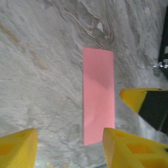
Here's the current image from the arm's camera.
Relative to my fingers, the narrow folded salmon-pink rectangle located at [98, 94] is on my right.
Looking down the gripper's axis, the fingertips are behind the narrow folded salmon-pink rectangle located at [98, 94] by 7.4 inches.
